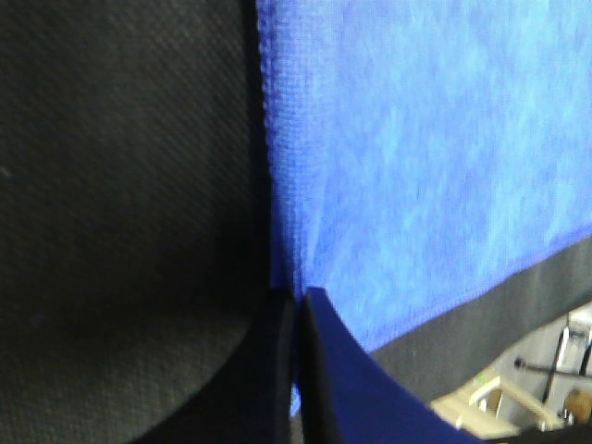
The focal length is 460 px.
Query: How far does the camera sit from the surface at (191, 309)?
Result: 11.4 centimeters.
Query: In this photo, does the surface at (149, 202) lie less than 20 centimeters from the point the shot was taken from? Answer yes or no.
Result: Yes.
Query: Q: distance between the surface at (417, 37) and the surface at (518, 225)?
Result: 12.1 centimeters.
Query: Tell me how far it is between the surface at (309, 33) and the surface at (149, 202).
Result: 5.6 centimeters.
